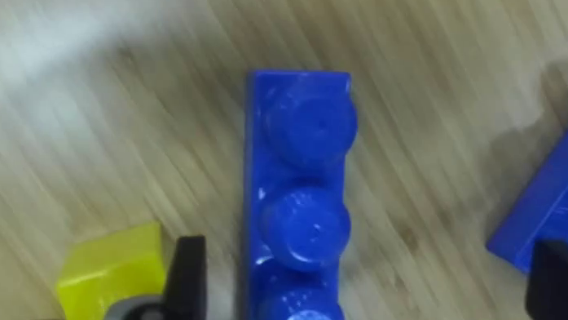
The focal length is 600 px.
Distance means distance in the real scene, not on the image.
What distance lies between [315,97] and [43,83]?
87 mm

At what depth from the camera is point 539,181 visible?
0.221m

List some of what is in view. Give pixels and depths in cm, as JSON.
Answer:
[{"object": "yellow brick", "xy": [114, 266], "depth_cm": 16.1}]

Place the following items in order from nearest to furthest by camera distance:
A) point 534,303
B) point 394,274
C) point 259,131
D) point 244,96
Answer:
1. point 534,303
2. point 259,131
3. point 244,96
4. point 394,274

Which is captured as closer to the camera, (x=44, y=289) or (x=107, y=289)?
(x=107, y=289)

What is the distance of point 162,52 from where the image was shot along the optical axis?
0.636 feet

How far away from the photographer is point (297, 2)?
0.658ft

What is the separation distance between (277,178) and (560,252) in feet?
0.258

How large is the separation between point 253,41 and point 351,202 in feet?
0.215

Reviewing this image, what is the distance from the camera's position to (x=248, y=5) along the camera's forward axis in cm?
19.7

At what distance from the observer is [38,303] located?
19.6cm

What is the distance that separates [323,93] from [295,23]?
0.040 m

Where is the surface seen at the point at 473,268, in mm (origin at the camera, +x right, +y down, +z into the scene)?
(71, 41, 228)

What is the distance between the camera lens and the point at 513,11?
0.216m

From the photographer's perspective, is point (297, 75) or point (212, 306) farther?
point (212, 306)

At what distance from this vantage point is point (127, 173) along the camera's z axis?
0.644 feet

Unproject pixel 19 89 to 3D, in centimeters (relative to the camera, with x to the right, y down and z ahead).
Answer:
(-8.3, -2.2, 18.6)

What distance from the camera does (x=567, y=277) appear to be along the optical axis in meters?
0.143
